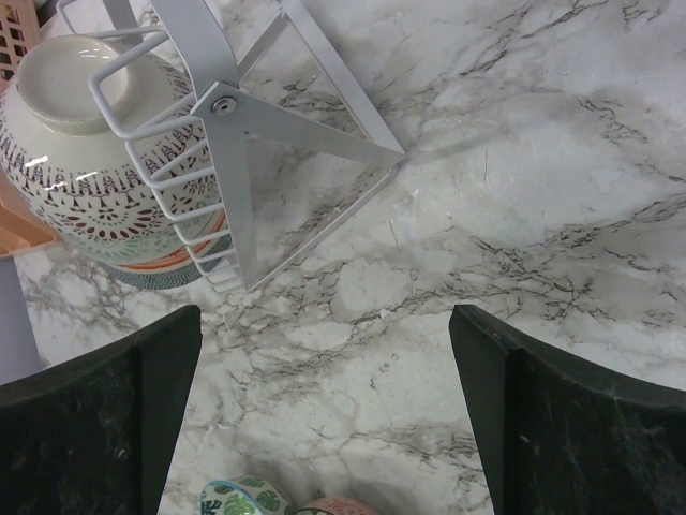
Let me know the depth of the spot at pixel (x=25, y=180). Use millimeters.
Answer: 199 millimeters
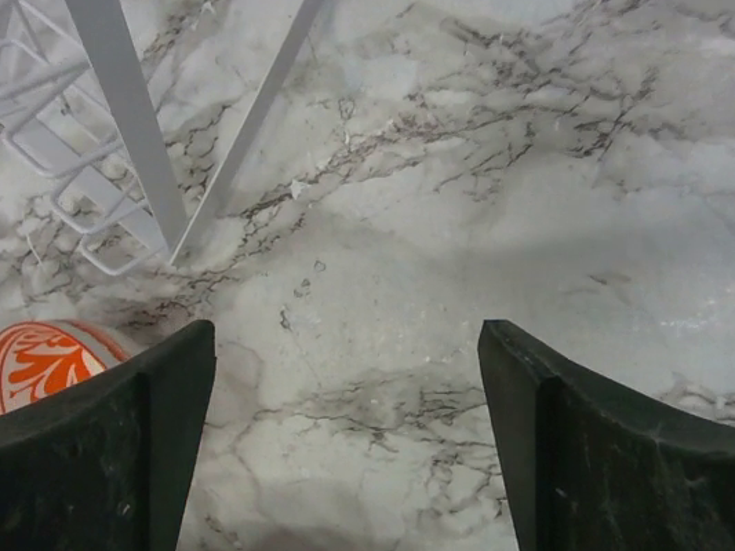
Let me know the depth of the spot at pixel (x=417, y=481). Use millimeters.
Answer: 261 millimeters
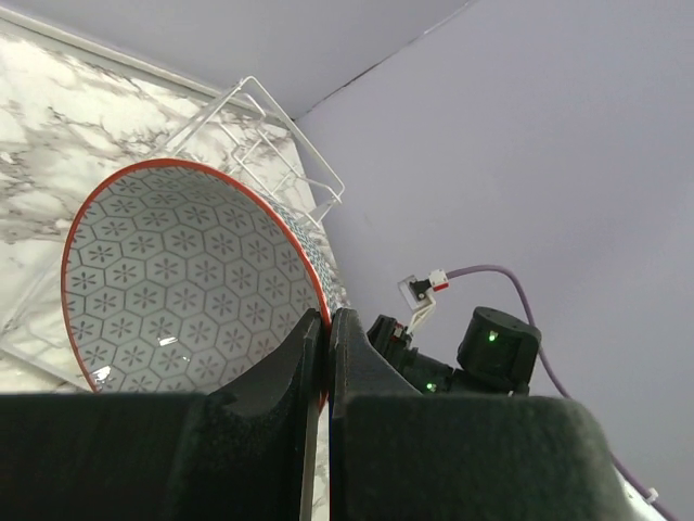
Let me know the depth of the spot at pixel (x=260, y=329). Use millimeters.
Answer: 176 millimeters
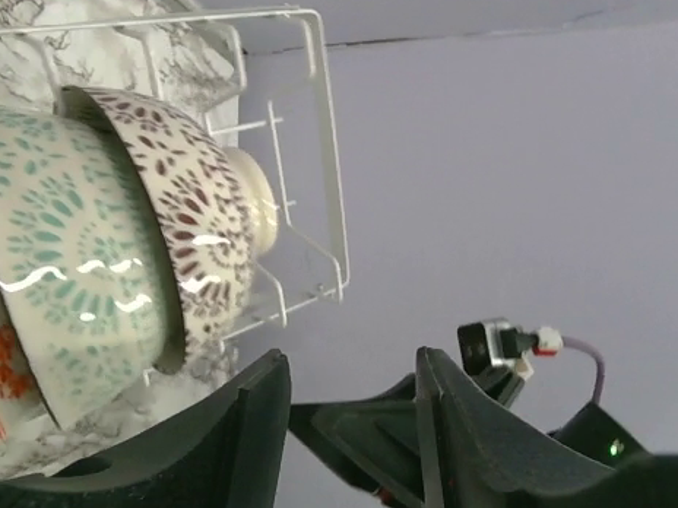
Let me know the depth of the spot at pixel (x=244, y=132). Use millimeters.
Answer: 737 millimeters
